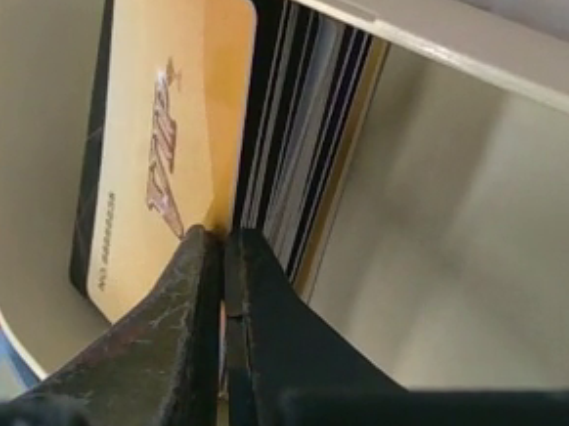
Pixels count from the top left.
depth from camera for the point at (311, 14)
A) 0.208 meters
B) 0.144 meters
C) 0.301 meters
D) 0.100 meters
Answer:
B)
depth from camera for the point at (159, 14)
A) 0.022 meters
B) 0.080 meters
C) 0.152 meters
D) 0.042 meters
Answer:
C)
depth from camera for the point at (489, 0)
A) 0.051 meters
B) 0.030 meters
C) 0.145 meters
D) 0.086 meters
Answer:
C)
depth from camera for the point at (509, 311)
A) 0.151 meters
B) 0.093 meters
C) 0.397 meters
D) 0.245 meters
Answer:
A)
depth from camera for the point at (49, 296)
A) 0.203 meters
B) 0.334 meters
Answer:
A)
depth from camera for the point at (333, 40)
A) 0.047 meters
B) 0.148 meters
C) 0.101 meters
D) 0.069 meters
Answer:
B)
